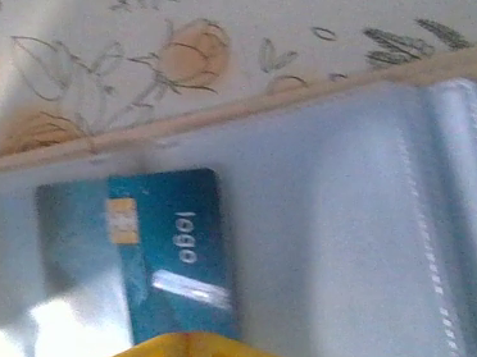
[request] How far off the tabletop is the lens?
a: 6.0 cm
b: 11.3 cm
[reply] b
